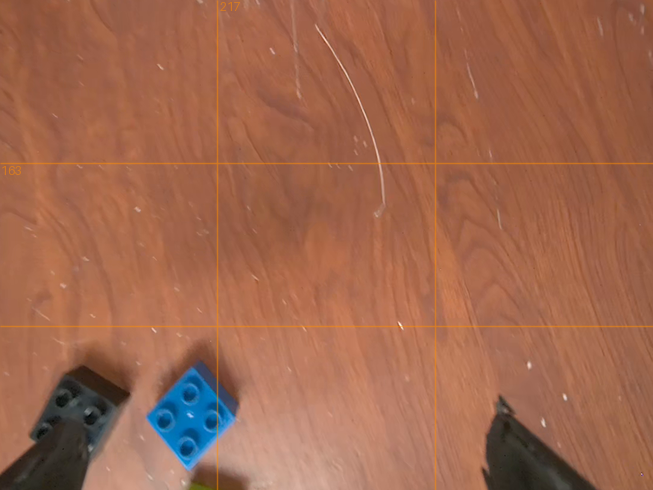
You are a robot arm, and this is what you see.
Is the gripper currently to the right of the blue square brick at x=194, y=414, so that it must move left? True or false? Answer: True.
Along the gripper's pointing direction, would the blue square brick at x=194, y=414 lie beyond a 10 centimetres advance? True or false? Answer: False.
